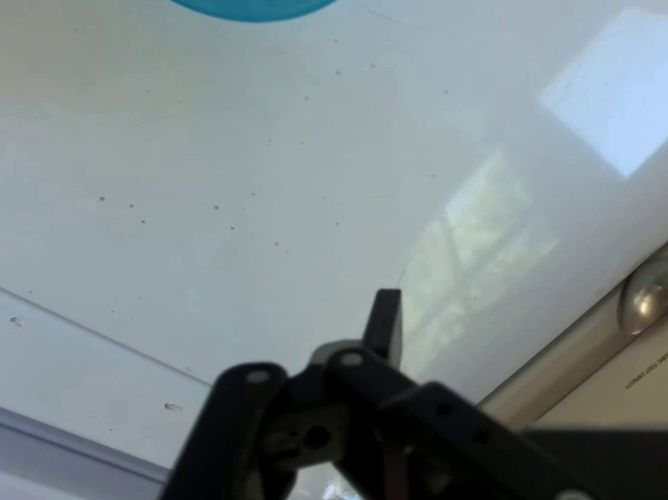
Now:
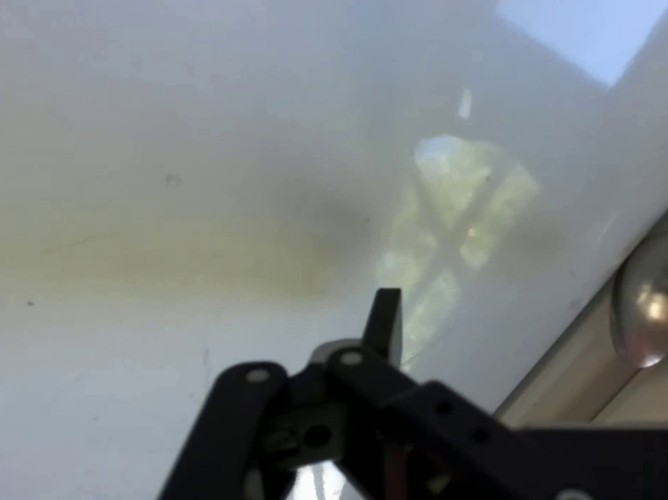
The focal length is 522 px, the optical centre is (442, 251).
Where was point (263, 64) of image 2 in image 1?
[492, 135]
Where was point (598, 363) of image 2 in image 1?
[605, 334]
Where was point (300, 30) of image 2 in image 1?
[513, 124]
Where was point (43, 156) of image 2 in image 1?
[381, 157]
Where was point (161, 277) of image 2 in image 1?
[400, 227]
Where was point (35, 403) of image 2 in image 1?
[301, 286]
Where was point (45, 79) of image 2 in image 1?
[400, 124]
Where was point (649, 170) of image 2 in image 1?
[655, 222]
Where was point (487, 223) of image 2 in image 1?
[566, 234]
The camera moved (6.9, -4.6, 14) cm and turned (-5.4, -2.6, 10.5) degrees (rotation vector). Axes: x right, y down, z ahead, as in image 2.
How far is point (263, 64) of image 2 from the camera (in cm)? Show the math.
Same point in image 1: (492, 135)
Lens distortion: small
Corrected for the turn = (492, 135) rotated by (5.4, 2.6, -10.5) degrees = (490, 72)
Disparity in x = 490 - 263 = 227 px
Pixels from centre = 490 - 442 = 48 px
Depth = (focal length * move right - pixels from centre * move ahead) / disparity = (522 * 6.9 - 48 * 14) / 227 = (3601.8 - 672) / 227 = 2929.8 / 227 = 12.9 cm
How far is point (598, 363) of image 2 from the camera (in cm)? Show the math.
Same point in image 1: (605, 334)
Lens distortion: small
Corrected for the turn = (605, 334) rotated by (5.4, 2.6, -10.5) degrees = (638, 252)
Disparity in y = 252 - 363 = -111 px
Pixels from centre = 252 - 251 = 1 px
Depth = (focal length * move down - pixels from centre * move ahead) / disparity = (522 * (-4.6) - 1 * 14) / (-111) = (-2401.2 - 14) / (-111) = -2415.2 / (-111) = 21.8 cm
